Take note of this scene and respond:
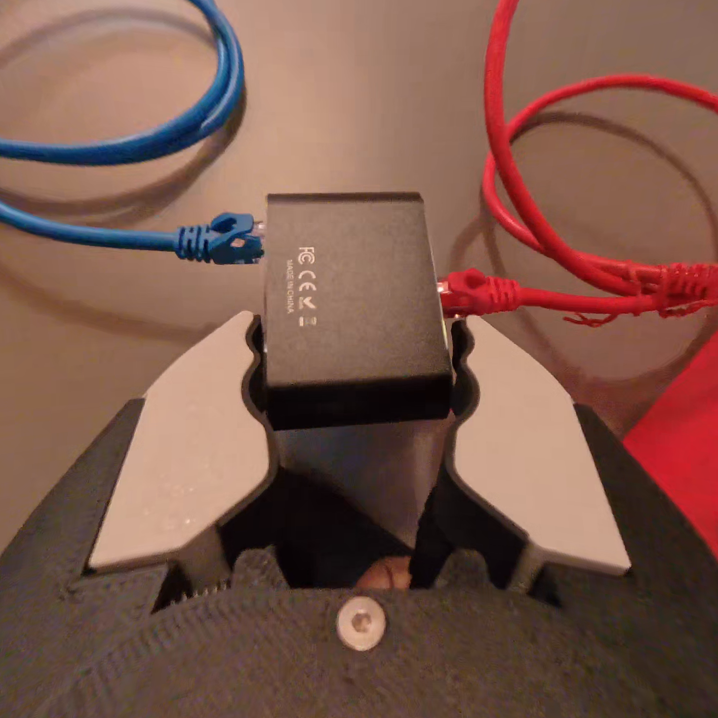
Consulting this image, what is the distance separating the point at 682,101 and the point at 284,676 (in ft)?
1.04

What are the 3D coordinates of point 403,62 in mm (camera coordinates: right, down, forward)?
(22, -152, 200)

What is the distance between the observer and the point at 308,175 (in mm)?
181

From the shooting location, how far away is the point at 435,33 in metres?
0.21

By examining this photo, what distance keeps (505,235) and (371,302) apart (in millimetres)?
109

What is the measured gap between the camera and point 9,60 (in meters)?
0.17

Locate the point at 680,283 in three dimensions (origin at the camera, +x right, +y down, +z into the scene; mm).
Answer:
(106, -26, 133)

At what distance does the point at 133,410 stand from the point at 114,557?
33mm

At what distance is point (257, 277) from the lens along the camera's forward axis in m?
0.17

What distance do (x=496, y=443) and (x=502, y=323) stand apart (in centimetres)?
11.4

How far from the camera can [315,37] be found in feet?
0.64

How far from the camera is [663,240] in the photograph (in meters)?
0.20

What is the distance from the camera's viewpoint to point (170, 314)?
16.1 centimetres

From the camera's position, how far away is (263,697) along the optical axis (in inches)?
1.80

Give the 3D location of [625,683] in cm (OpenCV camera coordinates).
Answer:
(2.9, 3.6, 4.7)

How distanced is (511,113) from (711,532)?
0.20 m

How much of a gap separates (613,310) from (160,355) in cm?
16.6

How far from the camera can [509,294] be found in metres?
0.13
